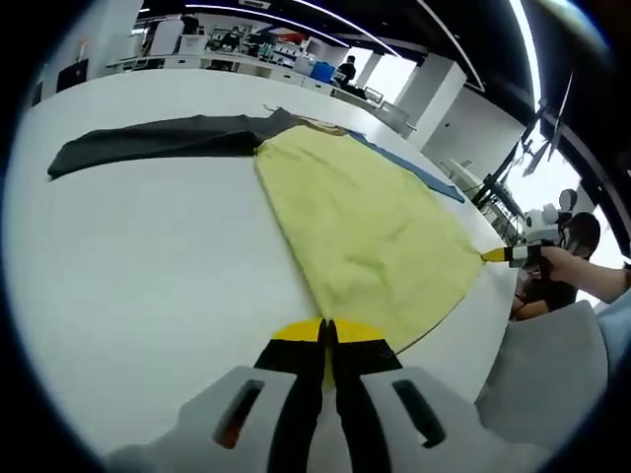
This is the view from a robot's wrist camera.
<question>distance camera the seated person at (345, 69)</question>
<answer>133.9 inches.</answer>
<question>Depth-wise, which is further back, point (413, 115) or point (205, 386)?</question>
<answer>Point (413, 115).</answer>
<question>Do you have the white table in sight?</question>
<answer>Yes.</answer>
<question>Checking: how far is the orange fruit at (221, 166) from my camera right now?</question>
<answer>Not in this picture.</answer>
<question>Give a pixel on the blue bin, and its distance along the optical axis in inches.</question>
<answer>(322, 71), 76.6 inches</answer>
